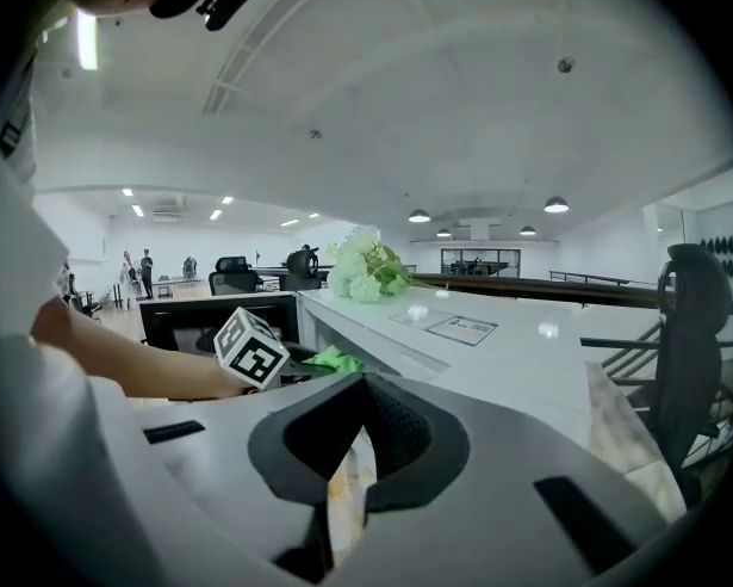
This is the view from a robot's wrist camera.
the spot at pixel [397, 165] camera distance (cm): 361
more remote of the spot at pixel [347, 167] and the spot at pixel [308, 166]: spot at pixel [347, 167]
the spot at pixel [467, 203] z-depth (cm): 511
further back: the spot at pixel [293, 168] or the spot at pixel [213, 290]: spot at pixel [293, 168]
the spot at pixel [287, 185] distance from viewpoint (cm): 295
